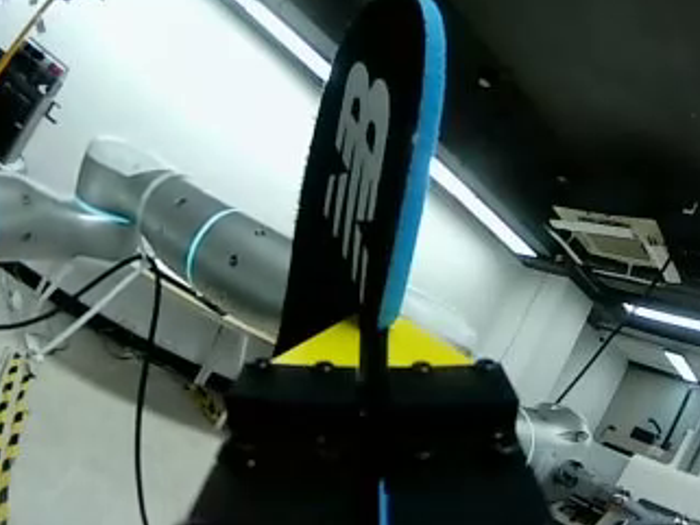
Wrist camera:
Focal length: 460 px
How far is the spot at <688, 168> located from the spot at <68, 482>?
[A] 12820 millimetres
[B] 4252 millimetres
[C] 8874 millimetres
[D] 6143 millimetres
B
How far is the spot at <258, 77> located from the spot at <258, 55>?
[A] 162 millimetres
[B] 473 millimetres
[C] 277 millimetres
A
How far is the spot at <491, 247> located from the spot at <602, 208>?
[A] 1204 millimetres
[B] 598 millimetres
A
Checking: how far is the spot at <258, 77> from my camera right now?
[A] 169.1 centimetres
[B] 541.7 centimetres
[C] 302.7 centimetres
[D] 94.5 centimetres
C
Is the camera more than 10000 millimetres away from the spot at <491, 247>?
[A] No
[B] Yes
A
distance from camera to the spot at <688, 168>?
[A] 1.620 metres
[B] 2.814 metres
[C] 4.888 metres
B
